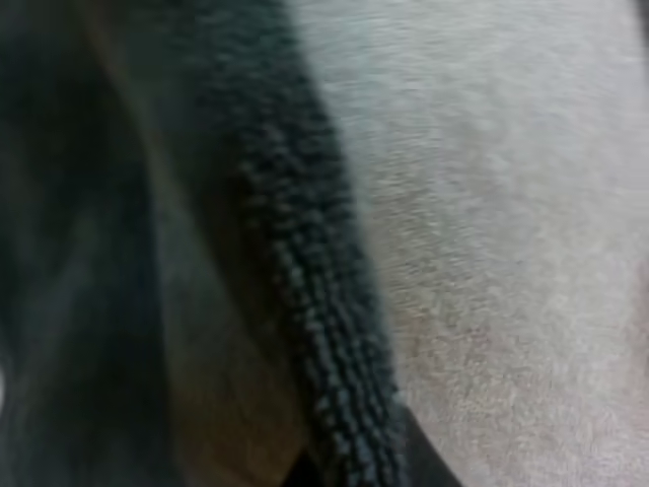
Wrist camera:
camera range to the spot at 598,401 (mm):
337
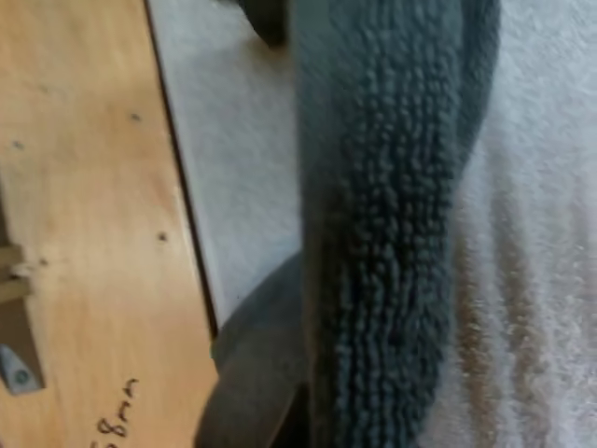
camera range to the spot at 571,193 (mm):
314
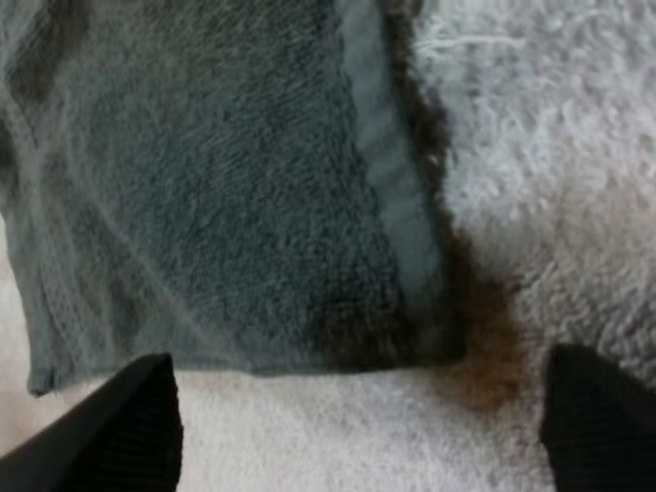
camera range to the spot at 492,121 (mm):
108
